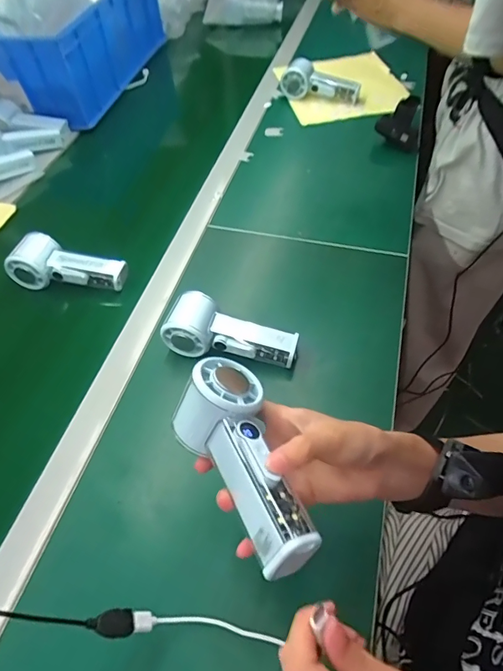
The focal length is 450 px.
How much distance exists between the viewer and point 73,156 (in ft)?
3.440

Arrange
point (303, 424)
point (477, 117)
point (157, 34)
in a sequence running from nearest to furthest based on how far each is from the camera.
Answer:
point (303, 424) < point (477, 117) < point (157, 34)

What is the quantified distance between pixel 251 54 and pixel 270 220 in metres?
0.776

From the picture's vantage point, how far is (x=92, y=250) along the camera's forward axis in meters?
1.178

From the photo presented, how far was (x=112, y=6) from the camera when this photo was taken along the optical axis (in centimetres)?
94.2

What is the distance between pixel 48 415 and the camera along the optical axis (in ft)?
2.837

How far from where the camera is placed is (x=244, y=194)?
908mm

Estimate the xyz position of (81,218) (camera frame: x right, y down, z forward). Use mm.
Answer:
(-434, -299, 1136)

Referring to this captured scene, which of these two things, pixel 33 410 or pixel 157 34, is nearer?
pixel 33 410

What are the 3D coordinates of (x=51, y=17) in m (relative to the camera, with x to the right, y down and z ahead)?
(-0.440, -0.699, 0.981)

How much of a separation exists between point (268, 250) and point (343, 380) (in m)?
0.249

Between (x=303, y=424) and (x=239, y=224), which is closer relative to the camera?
(x=303, y=424)

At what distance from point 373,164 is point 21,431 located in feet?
2.649

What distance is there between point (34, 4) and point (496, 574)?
1323mm

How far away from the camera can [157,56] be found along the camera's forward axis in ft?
3.799

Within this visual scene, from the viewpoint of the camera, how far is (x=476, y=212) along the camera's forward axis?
2.256ft

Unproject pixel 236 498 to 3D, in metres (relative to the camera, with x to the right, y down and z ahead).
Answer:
(-0.010, 0.108, 0.296)

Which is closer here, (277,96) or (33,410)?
(33,410)

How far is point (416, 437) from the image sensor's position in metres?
0.358

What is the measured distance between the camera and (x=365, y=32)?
33.35 inches

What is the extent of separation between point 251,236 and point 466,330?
20.25 inches

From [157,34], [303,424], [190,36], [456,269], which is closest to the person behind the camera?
[303,424]

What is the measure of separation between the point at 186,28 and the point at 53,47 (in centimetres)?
66.3
